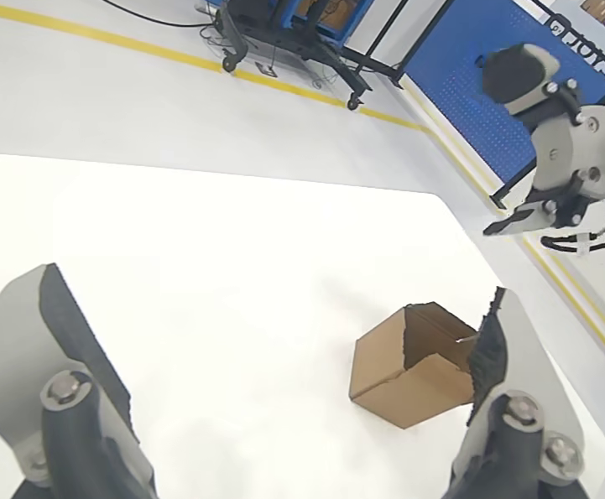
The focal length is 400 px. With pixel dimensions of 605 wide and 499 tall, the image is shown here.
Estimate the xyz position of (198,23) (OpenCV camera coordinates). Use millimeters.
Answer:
(-603, -1307, 2372)

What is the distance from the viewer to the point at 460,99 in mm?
3435

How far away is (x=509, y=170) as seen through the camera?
124.71 inches

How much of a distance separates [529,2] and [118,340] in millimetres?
4029

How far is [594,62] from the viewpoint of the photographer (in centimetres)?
285.2

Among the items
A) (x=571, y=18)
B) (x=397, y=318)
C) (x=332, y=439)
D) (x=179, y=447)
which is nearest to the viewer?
(x=179, y=447)

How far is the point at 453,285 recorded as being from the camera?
682 mm

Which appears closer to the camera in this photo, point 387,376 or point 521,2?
point 387,376

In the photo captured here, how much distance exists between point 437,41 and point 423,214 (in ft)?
11.183

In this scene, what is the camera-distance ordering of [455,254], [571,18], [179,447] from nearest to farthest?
[179,447], [455,254], [571,18]

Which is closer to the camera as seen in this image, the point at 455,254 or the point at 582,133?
the point at 582,133

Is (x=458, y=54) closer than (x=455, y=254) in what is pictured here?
No

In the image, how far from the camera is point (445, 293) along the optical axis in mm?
656

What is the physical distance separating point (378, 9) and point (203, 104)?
2.113 meters

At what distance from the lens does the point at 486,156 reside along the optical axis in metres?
3.292

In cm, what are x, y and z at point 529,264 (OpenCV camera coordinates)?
(156.1, 10.2, 274.7)

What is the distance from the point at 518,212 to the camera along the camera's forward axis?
1.017 feet

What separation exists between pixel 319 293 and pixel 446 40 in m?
3.732

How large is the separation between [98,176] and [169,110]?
55.04 inches

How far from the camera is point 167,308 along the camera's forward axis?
0.357 metres

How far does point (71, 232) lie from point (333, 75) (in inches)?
117.95

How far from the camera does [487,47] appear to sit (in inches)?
128.81

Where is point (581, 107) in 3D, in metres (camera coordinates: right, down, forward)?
(0.219, -0.111, 0.315)
